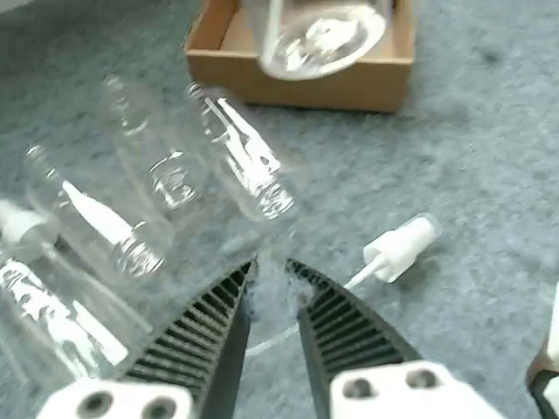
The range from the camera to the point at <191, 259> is 0.23 metres.
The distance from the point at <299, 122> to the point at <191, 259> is 0.13 metres.
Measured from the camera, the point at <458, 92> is 0.30 metres away.
